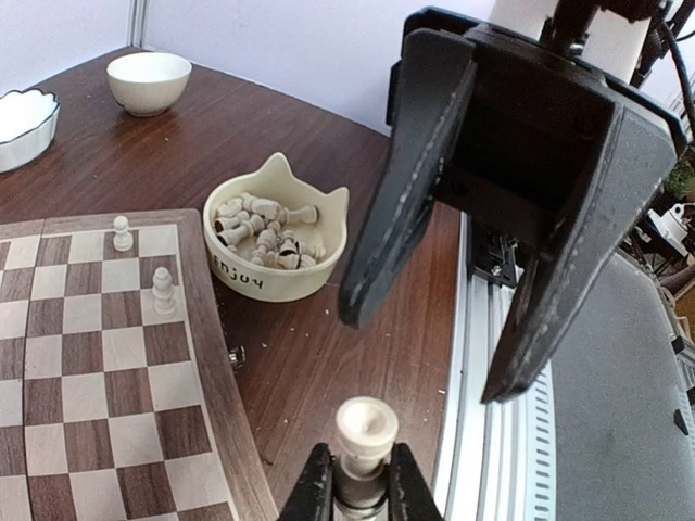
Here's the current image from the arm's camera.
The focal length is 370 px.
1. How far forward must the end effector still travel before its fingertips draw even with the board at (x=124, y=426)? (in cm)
~5.4 cm
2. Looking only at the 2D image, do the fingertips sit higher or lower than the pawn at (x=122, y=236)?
lower
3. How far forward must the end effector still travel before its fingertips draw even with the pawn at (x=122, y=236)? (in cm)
~16.2 cm
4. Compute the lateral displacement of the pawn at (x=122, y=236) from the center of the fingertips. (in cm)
left: 18.1 cm
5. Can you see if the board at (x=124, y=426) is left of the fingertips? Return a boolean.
true
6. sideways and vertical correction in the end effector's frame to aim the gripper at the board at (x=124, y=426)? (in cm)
left: 13.8 cm and down: 6.6 cm
